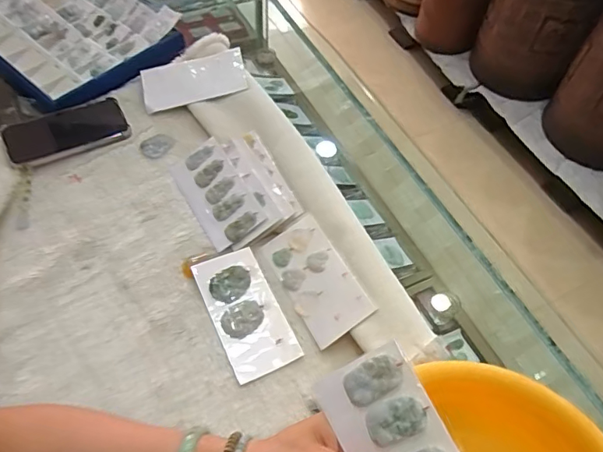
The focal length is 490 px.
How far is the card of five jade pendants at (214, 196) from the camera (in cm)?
65.0
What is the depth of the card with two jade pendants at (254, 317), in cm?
57.7
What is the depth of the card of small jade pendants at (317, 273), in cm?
59.0
